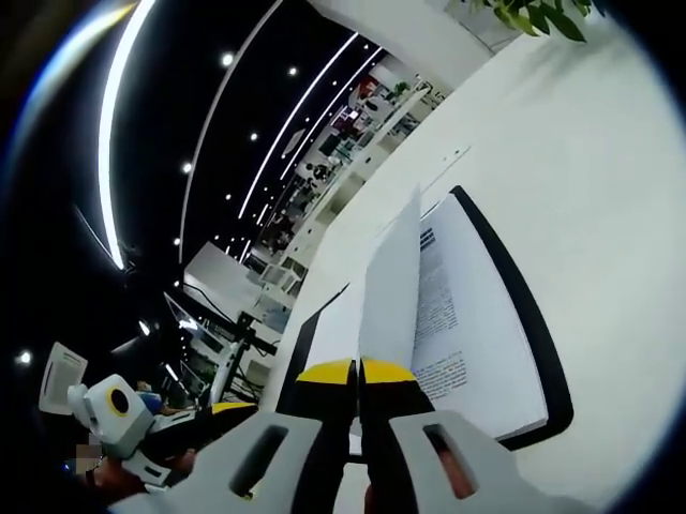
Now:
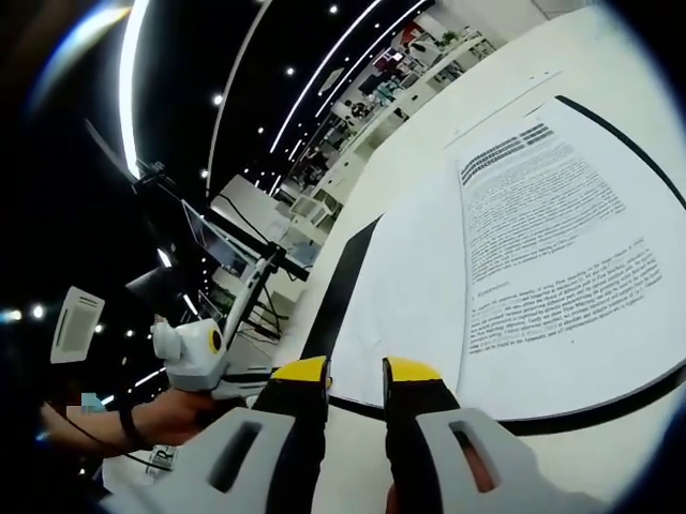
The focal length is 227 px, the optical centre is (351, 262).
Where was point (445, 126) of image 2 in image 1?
[375, 215]
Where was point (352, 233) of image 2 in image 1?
[305, 318]
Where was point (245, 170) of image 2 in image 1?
[216, 237]
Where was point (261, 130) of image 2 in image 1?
[228, 196]
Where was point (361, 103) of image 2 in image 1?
[322, 165]
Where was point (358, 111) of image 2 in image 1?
[320, 174]
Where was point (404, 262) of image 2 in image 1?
[330, 352]
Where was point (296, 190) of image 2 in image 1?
[266, 254]
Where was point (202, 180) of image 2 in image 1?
[174, 247]
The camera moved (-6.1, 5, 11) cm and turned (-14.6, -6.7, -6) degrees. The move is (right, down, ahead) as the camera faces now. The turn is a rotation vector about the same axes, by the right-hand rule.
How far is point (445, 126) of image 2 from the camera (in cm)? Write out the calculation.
Same point in image 1: (375, 215)
Lens distortion: too large to triangulate
Depth by eye ≈ 40.5 cm
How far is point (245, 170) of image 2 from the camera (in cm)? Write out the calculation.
Same point in image 1: (216, 237)
Lens distortion: too large to triangulate
Depth by eye ≈ 470.1 cm
